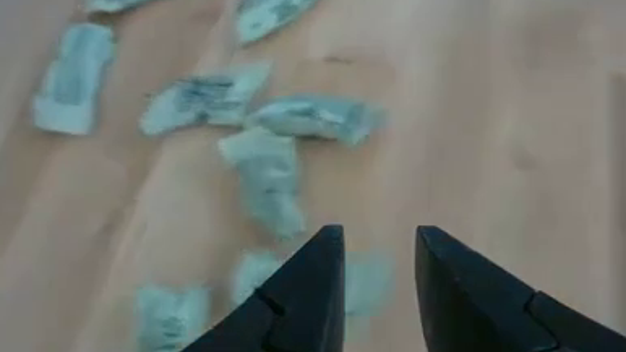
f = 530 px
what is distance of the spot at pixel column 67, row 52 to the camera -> Close to 23.3 centimeters.
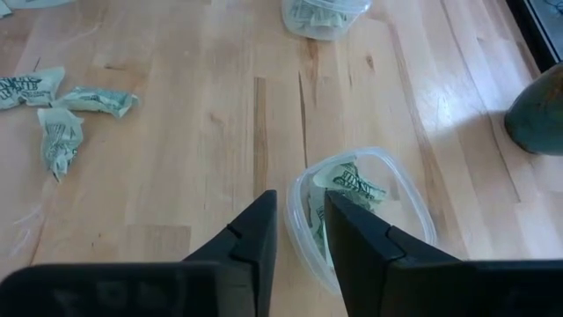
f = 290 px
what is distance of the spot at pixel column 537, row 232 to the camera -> Close to 27.3 centimeters.
